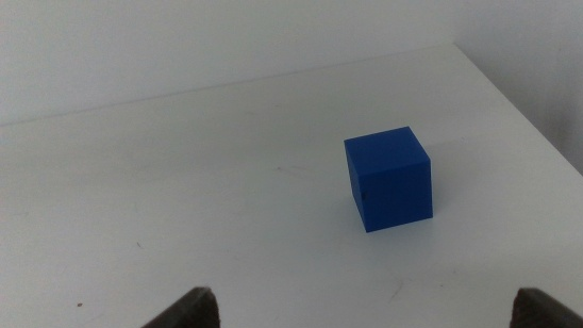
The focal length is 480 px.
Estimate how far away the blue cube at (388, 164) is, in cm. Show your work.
True size: about 6.9 cm
Edges: (381, 132), (401, 224)
Apparent size = sqrt((401 - 381)^2 + (224 - 132)^2) = 94 px
Distance = focal length * true size / apparent size = 480 * 6.9 / 94 = 35.2 cm
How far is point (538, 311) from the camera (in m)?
0.101
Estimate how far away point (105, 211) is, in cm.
42.7
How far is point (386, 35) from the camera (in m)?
0.610
